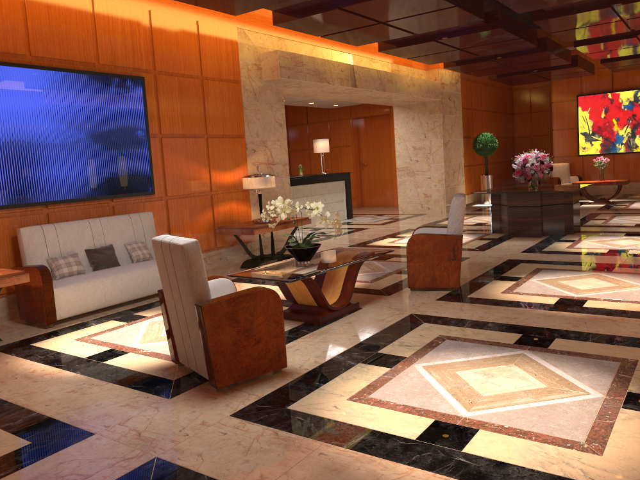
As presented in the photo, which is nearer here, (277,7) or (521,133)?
(277,7)

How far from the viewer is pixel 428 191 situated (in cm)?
1414

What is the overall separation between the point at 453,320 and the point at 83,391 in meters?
2.85

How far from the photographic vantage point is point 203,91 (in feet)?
25.6

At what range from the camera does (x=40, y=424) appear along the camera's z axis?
10.8ft

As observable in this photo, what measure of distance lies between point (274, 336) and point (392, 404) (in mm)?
908

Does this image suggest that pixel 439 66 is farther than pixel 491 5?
Yes

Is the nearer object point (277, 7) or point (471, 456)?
point (471, 456)

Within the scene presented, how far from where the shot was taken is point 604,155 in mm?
15957

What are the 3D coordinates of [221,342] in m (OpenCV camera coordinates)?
(-0.60, 0.63, 3.50)

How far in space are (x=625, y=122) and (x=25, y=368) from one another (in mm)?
15981

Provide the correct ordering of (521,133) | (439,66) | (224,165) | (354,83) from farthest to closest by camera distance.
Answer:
(521,133), (439,66), (354,83), (224,165)

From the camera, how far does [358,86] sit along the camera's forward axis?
34.5ft

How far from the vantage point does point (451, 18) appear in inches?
307

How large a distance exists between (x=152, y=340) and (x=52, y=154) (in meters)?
2.59

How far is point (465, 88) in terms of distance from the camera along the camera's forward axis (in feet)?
51.7

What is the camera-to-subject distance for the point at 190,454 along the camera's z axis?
2813mm

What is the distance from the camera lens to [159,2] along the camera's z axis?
7.18 m

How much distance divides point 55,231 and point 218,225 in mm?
2594

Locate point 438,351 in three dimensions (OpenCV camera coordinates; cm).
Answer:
(84, 79, 404)

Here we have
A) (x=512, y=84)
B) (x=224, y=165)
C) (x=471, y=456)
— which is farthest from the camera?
(x=512, y=84)

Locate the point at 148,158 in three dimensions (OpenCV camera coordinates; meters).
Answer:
(-2.13, -1.01, 7.03)

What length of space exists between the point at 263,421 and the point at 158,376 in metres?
1.13
